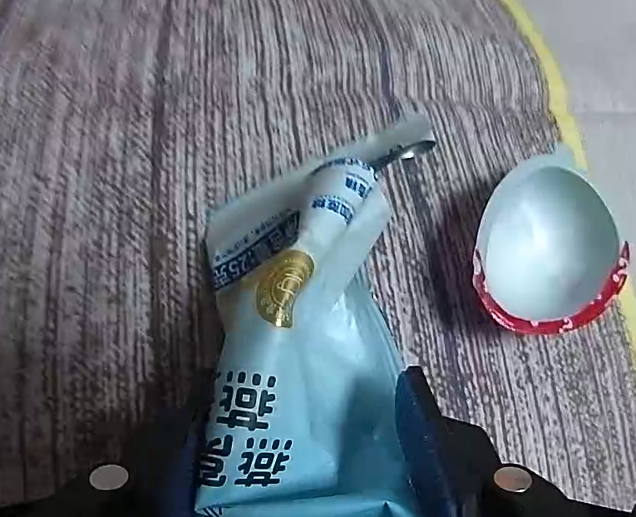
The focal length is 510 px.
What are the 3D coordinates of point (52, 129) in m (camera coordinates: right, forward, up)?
(-0.089, 0.152, 0.044)

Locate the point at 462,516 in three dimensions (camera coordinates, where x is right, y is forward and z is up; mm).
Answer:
(23, 70, -40)

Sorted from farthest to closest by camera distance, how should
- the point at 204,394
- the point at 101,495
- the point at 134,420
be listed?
the point at 134,420
the point at 204,394
the point at 101,495

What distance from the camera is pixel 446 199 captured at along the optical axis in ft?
0.564

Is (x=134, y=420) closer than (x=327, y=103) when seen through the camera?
Yes

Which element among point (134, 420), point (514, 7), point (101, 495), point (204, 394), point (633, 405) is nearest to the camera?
point (101, 495)

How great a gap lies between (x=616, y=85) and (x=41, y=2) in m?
0.282

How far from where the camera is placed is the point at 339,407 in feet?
0.341

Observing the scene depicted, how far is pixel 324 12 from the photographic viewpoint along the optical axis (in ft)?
0.657

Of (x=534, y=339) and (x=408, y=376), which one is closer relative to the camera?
(x=408, y=376)

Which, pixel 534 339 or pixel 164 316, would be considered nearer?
pixel 164 316

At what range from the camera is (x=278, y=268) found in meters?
0.100

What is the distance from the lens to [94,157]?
0.151 meters

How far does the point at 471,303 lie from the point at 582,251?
4.4 centimetres

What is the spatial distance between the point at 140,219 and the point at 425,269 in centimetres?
8.9

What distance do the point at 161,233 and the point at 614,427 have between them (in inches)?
6.48

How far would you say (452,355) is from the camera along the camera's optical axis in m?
0.149

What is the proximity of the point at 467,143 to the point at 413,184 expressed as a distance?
3.4cm

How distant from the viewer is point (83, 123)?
0.511 ft

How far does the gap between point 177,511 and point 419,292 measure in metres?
0.104

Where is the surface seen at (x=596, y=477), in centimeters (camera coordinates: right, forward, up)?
(9.4, 14.2, -7.3)

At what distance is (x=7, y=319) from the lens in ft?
0.410

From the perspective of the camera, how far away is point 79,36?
17.1 cm
